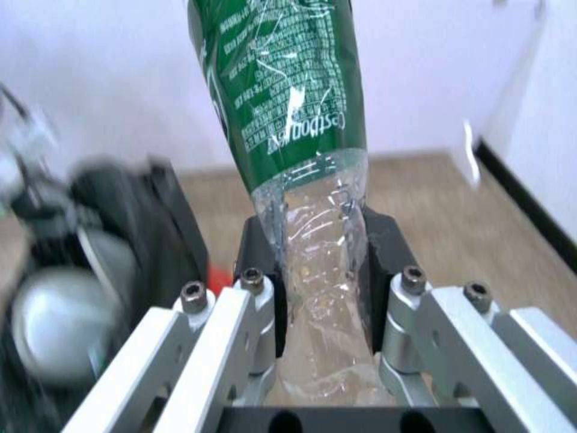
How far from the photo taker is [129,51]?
661 millimetres

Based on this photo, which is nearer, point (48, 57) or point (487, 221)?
point (48, 57)

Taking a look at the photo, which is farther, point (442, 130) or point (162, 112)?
point (442, 130)

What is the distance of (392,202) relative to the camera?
105.3 cm

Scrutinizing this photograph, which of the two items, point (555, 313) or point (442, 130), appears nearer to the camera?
point (555, 313)

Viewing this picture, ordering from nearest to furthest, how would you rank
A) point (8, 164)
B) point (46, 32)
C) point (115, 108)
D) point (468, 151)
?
point (8, 164) → point (46, 32) → point (115, 108) → point (468, 151)

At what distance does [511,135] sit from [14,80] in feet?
4.703

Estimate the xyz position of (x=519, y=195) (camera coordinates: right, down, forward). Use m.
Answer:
(0.807, -0.061, 1.019)

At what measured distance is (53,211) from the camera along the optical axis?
0.344 metres

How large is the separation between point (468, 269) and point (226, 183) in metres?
0.792

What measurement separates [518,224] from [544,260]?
4.72 inches

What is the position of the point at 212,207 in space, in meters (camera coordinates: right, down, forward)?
(-0.230, -0.025, 0.880)

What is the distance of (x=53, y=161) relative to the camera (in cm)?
76.3

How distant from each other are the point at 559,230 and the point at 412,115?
20.73 inches

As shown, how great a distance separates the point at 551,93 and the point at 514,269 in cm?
41.3

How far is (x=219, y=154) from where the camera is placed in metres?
0.859

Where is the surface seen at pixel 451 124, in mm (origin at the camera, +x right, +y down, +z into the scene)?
(573, -249, 1027)

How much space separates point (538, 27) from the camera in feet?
2.896

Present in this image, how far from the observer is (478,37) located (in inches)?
33.56

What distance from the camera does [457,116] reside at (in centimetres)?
101.1

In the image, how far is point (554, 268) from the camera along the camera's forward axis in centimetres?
92.3

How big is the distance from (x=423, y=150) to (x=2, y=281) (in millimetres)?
1252

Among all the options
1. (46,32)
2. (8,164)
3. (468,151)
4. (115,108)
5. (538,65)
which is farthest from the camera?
(468,151)
